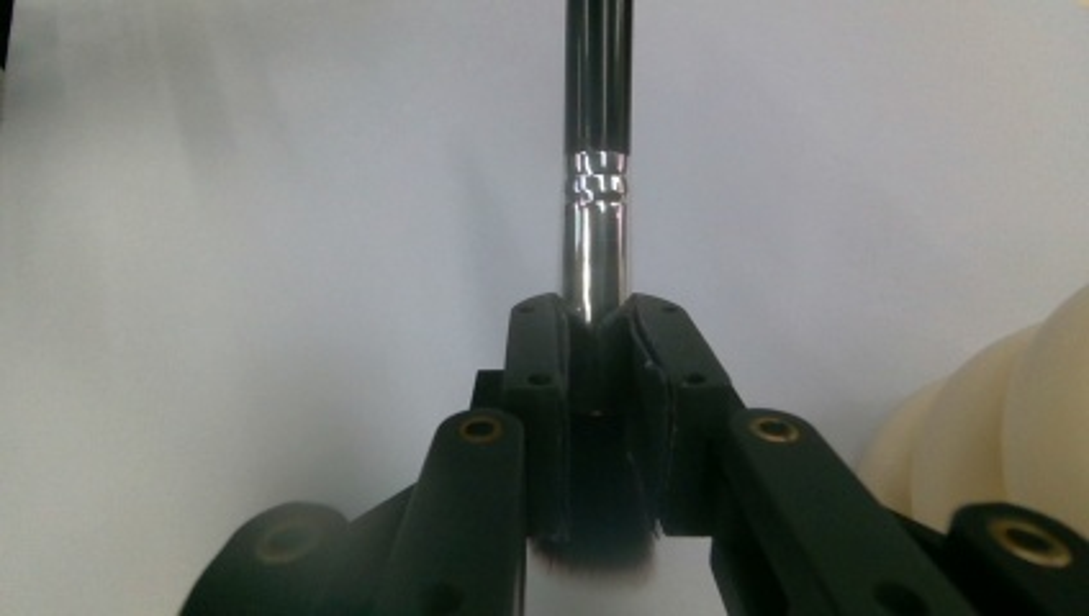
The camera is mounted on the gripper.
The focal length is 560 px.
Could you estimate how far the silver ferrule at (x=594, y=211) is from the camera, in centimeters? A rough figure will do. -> 8 centimeters
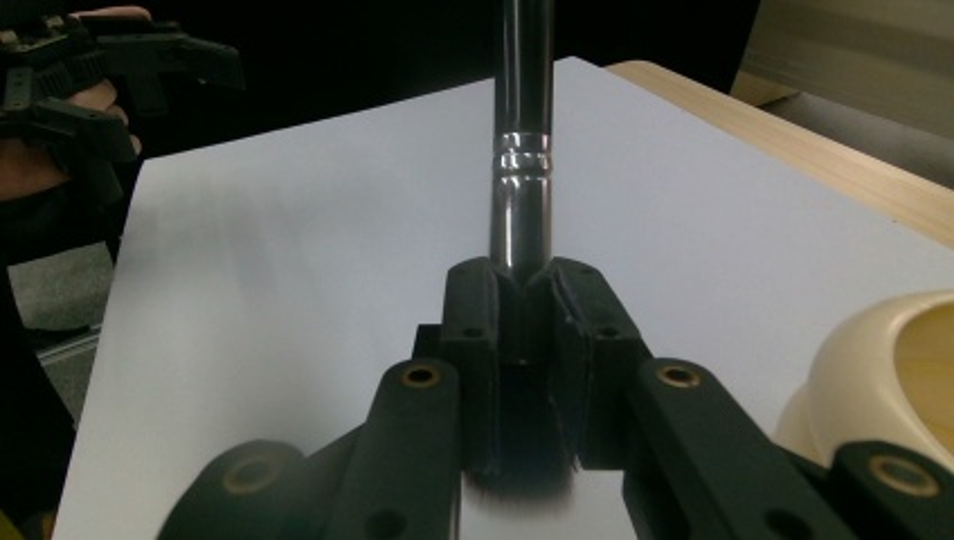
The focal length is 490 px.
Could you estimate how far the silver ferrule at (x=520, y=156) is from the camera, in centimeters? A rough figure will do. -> 8 centimeters
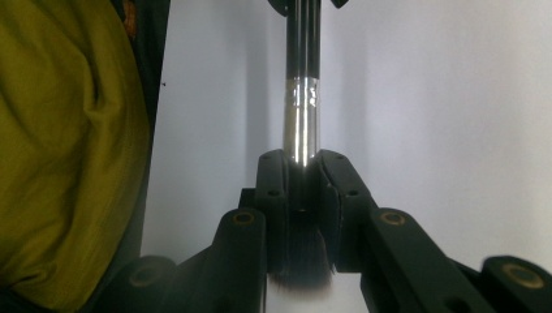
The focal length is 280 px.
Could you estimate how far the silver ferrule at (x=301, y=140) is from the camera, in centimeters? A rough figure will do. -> 9 centimeters
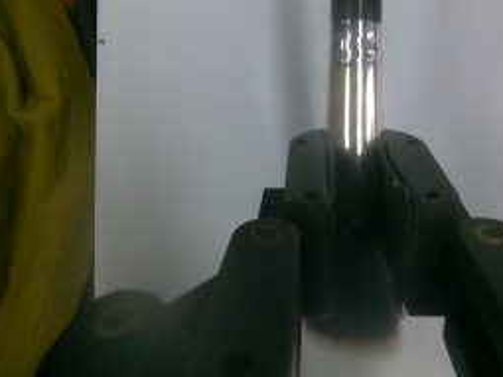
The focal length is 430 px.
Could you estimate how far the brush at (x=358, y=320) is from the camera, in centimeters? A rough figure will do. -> 8 centimeters
